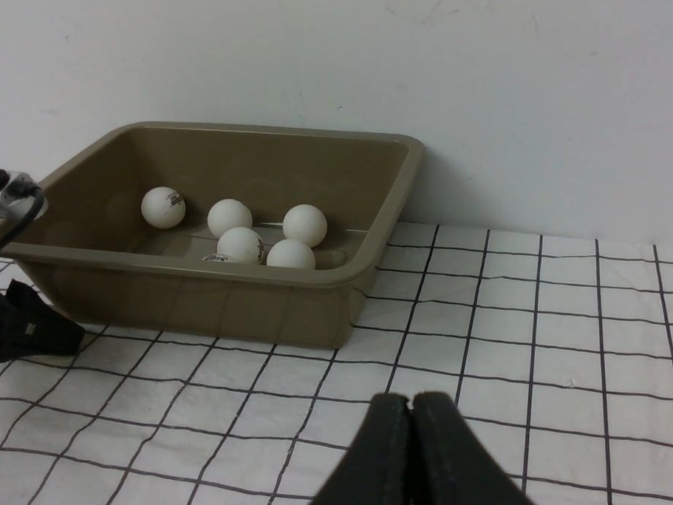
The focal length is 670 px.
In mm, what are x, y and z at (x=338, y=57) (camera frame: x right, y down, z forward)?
(2, -167, 580)

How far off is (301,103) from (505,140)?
18.8 centimetres

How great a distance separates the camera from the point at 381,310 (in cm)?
54.0

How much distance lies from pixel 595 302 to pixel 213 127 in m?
0.374

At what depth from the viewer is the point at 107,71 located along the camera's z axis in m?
0.667

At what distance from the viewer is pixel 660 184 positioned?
548mm

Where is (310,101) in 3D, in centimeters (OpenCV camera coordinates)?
(-2.3, -13.6, 61.4)

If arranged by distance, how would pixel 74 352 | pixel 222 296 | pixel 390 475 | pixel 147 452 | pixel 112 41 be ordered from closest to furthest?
pixel 390 475 → pixel 147 452 → pixel 222 296 → pixel 74 352 → pixel 112 41

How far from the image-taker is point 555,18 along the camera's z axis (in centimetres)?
50.5

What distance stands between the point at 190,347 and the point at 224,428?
0.094 m

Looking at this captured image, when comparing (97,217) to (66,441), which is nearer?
(66,441)

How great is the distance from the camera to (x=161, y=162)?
66.4cm

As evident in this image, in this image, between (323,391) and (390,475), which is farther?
(323,391)

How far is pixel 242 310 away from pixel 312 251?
0.383 feet

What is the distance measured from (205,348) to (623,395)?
30.6 cm

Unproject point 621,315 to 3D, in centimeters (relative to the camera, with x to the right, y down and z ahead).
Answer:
(22.1, 4.9, 50.4)

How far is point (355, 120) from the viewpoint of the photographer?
0.609 metres

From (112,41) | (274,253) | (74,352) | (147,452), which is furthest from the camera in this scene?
(112,41)

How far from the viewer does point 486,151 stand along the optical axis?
0.585m

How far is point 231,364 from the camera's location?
19.77 inches

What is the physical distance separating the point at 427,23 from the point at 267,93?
0.164 metres

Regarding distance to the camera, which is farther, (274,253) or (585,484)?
(274,253)

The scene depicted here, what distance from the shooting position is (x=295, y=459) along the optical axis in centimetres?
41.9
